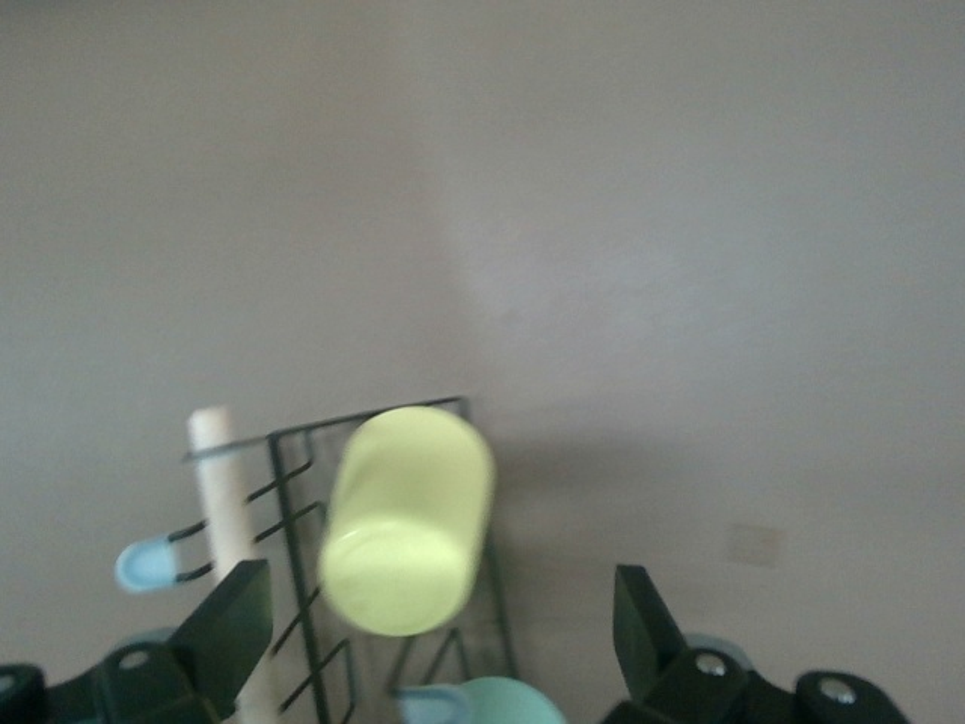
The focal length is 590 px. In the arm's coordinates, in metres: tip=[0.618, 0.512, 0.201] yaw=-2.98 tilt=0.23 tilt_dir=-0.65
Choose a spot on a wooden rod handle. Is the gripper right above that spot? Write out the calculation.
Wooden rod handle: pixel (228, 513)
Where the gripper would land: (464, 552)
Offset right in the image ≈ -0.085 m
Offset up in the image ≈ 0.011 m
Image right, in the arm's axes = (cos(yaw), sin(yaw)) = (cos(-2.98), sin(-2.98)) = (-0.987, -0.161)
Image up, in the arm's axes = (-sin(yaw), cos(yaw)) = (0.161, -0.987)
Move = offset right * image right + offset up * image up = -0.085 * (-0.987, -0.161) + 0.011 * (0.161, -0.987) = (0.086, 0.003) m
New position = tip + move = (0.618, 0.512) + (0.086, 0.003) = (0.704, 0.515) m
Distance to move = sqrt(0.086^2 + 0.003^2) = 0.086 m
Lined up (within 0.02 m)? 0.086 >= 0.02, so no
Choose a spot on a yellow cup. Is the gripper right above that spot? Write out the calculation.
Yellow cup: pixel (406, 519)
Where the gripper would land: (464, 552)
Offset right in the image ≈ -0.018 m
Offset up in the image ≈ 0.011 m
Image right, in the arm's axes = (cos(yaw), sin(yaw)) = (cos(-2.98), sin(-2.98)) = (-0.987, -0.161)
Image up, in the arm's axes = (-sin(yaw), cos(yaw)) = (0.161, -0.987)
Move = offset right * image right + offset up * image up = -0.018 * (-0.987, -0.161) + 0.011 * (0.161, -0.987) = (0.020, -0.008) m
New position = tip + move = (0.618, 0.512) + (0.020, -0.008) = (0.638, 0.504) m
Distance to move = sqrt(0.020^2 + (-0.008)^2) = 0.022 m
Lined up (within 0.02 m)? 0.022 >= 0.02, so no
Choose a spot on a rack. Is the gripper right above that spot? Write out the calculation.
Rack: pixel (278, 478)
Where the gripper would land: (464, 552)
Offset right in the image ≈ -0.154 m
Offset up in the image ≈ -0.001 m
Image right, in the arm's axes = (cos(yaw), sin(yaw)) = (cos(-2.98), sin(-2.98)) = (-0.987, -0.161)
Image up, in the arm's axes = (-sin(yaw), cos(yaw)) = (0.161, -0.987)
Move = offset right * image right + offset up * image up = -0.154 * (-0.987, -0.161) + (-0.001) * (0.161, -0.987) = (0.152, 0.026) m
New position = tip + move = (0.618, 0.512) + (0.152, 0.026) = (0.770, 0.538) m
Distance to move = sqrt(0.152^2 + 0.026^2) = 0.154 m
Lined up (within 0.02 m)? 0.154 >= 0.02, so no
